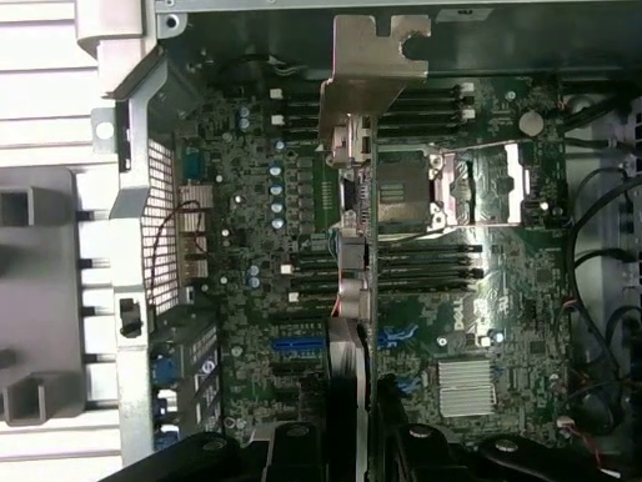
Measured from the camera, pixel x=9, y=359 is 16 inches away.
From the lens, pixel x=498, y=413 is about 16 inches away.
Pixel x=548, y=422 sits 16 inches from the camera.
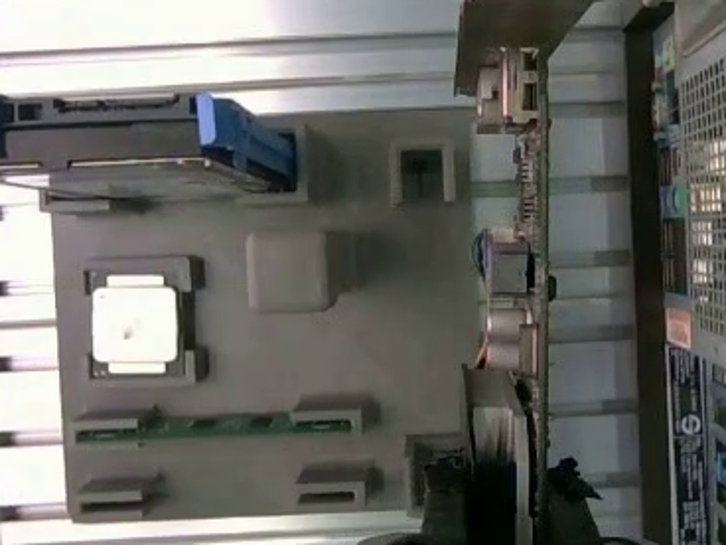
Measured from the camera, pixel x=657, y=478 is 15 inches away.
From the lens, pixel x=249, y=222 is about 16 inches away.
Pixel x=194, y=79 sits 17 inches from the camera.
